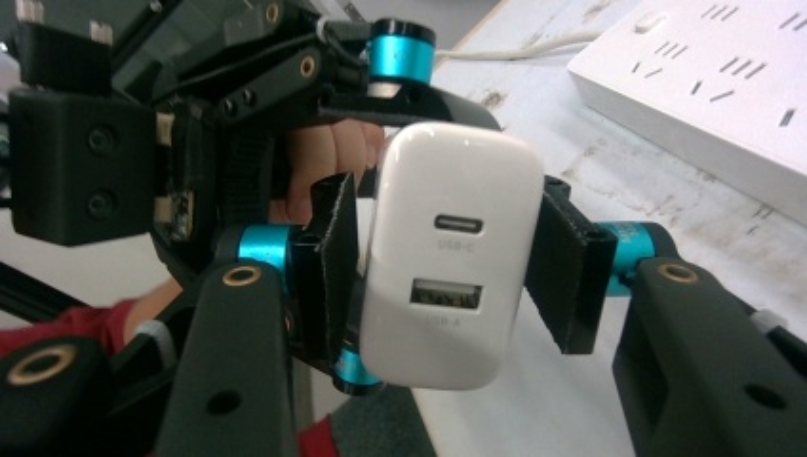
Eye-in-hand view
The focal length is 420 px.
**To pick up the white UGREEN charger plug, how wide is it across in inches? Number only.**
1.4

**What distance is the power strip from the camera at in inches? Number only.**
7.2

